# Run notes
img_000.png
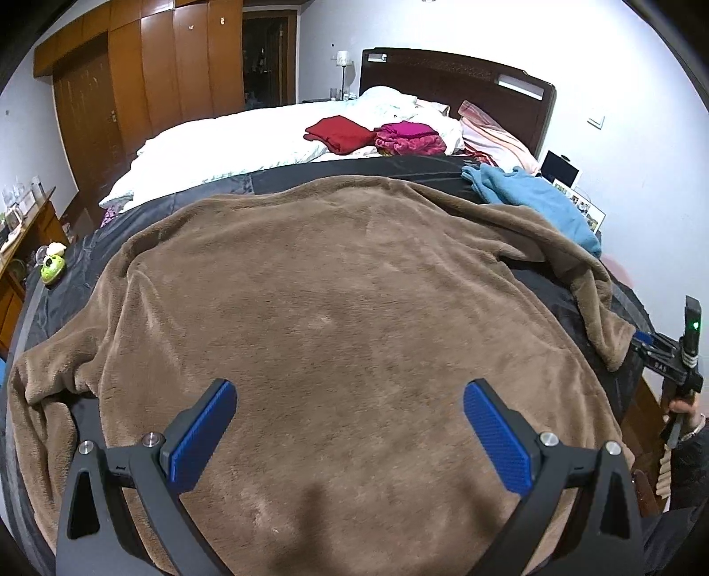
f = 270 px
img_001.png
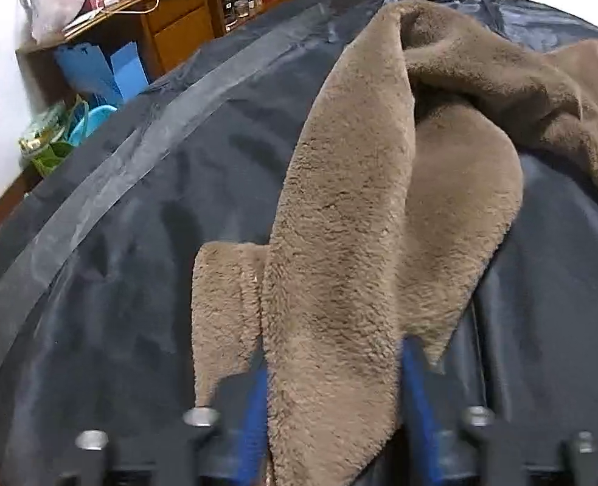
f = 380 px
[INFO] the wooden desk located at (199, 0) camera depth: 1.337 metres
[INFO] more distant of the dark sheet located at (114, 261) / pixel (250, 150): pixel (250, 150)
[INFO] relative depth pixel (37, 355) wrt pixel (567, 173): -0.037 metres
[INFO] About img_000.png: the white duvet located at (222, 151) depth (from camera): 0.995 metres
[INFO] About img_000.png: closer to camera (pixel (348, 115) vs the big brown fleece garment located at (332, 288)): the big brown fleece garment located at (332, 288)
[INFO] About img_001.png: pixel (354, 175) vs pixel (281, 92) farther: pixel (281, 92)
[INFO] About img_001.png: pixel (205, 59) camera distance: 0.290 metres
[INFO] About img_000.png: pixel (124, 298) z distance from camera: 0.251 metres
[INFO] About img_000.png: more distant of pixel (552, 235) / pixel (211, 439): pixel (552, 235)
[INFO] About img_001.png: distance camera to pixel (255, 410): 0.087 metres
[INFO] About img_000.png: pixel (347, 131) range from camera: 1.078 metres
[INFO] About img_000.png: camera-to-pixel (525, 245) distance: 0.334 metres
